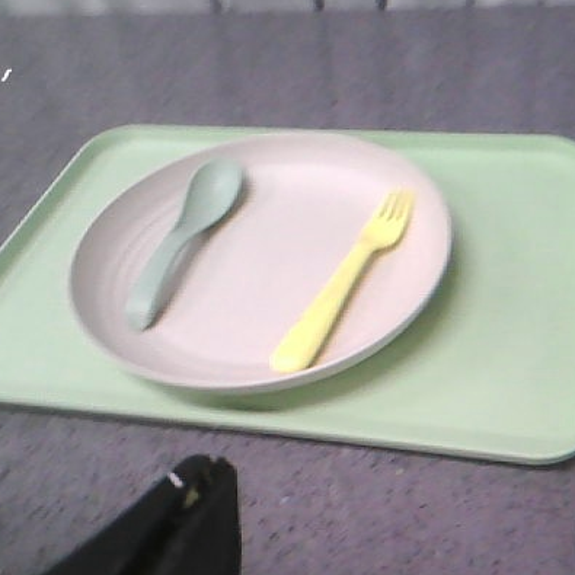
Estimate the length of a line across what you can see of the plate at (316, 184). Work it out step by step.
Physical span ≈ 21.6 cm
Edges: (81, 325), (445, 203)
Apparent span = sqrt((445 - 81)^2 + (325 - 203)^2) = 384 px
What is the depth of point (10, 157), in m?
0.56
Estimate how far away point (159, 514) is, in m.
0.09
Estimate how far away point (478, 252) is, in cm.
43.8
